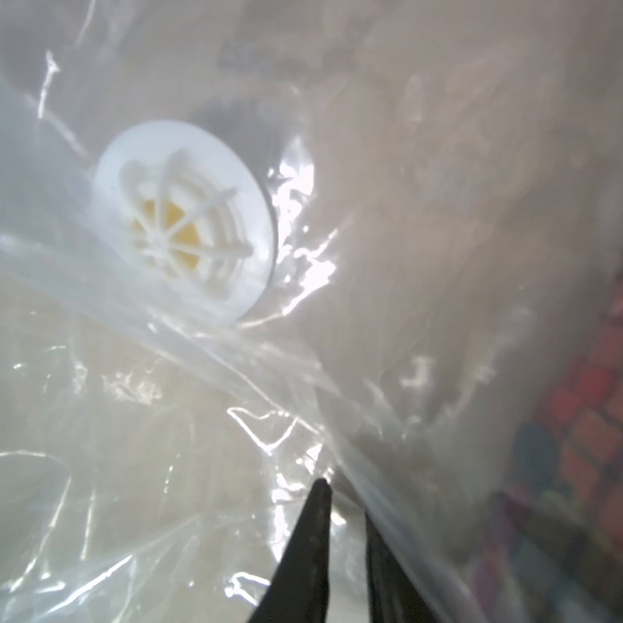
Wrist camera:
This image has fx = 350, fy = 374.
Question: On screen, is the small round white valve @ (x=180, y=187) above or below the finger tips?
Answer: above

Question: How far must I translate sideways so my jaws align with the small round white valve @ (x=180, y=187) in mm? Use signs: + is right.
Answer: -42

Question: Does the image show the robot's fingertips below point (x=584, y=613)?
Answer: no

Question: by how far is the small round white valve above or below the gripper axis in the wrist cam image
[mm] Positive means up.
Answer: +74

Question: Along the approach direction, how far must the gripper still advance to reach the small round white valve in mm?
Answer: 26

